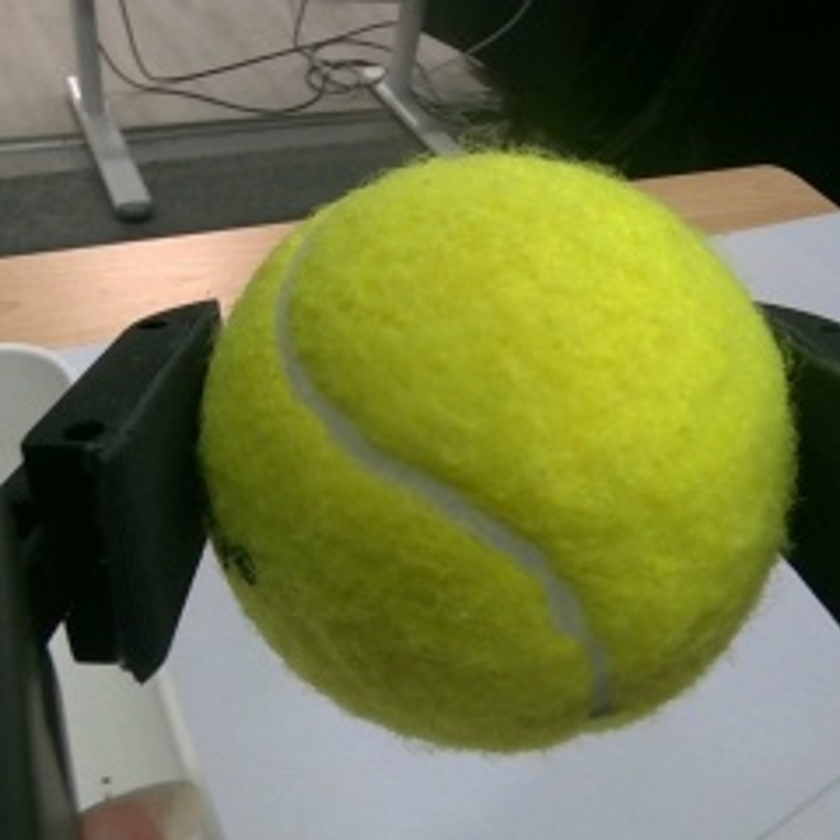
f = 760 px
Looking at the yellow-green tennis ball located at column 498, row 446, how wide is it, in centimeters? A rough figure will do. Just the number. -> 5
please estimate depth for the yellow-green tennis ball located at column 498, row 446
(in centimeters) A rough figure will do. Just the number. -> 5
